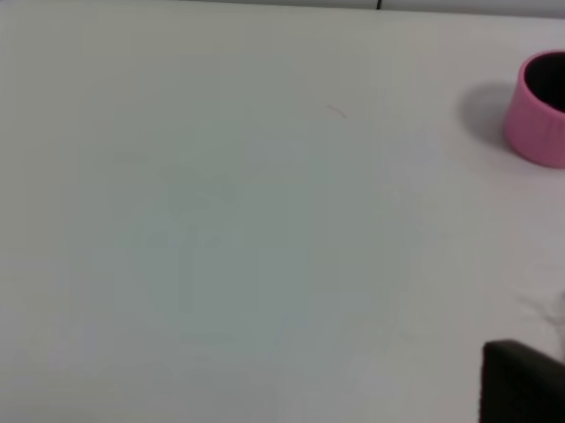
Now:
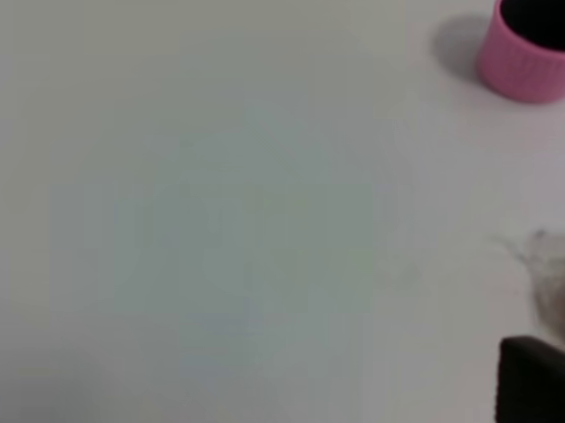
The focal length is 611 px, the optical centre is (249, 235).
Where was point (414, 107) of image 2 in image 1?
[441, 169]
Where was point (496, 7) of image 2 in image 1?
[521, 75]
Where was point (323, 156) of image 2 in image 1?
[351, 213]
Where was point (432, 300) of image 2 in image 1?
[458, 357]
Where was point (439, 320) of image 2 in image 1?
[466, 378]
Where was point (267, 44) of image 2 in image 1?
[298, 107]
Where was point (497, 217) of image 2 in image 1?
[524, 277]
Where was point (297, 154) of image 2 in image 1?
[325, 210]
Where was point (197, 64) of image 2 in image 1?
[232, 123]
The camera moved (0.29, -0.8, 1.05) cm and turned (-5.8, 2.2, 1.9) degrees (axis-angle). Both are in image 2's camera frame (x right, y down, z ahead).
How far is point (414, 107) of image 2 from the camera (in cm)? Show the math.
In image 1: (441, 169)
Lens distortion: small
Corrected for the turn = (441, 169) rotated by (5.8, -2.2, -1.9) degrees = (415, 101)
Disparity in y = 101 - 107 = -6 px, too small to triangulate
Depth by eye ≈ 46.6 cm
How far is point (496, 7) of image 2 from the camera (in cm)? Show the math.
In image 1: (521, 75)
Lens distortion: small
Corrected for the turn = (521, 75) rotated by (5.8, -2.2, -1.9) degrees = (495, 1)
Disparity in y = 1 - 7 = -6 px, too small to triangulate
Depth by eye ≈ 44.1 cm
